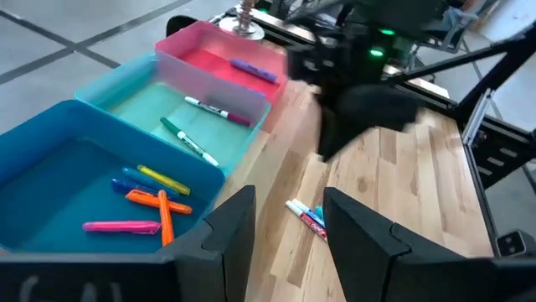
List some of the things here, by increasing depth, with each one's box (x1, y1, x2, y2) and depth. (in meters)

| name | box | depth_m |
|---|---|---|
| pink pen | [83, 221, 161, 234] | 0.336 |
| orange pen | [158, 190, 174, 247] | 0.341 |
| orange pen | [126, 190, 193, 214] | 0.362 |
| blue pen | [111, 179, 178, 201] | 0.369 |
| blue plastic bin | [0, 101, 224, 253] | 0.371 |
| blue pen | [121, 167, 177, 195] | 0.383 |
| yellow pen | [137, 164, 190, 195] | 0.386 |
| red marker | [286, 201, 327, 241] | 0.408 |
| green marker | [160, 117, 219, 166] | 0.466 |
| maroon marker | [184, 96, 250, 127] | 0.519 |
| blue plastic bin | [75, 52, 271, 176] | 0.521 |
| purple marker | [230, 59, 276, 83] | 0.640 |
| pink plastic bin | [156, 21, 288, 105] | 0.667 |

